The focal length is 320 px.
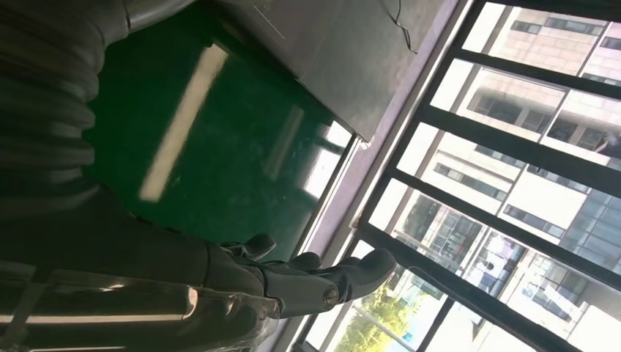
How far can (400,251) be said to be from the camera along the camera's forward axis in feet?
7.459
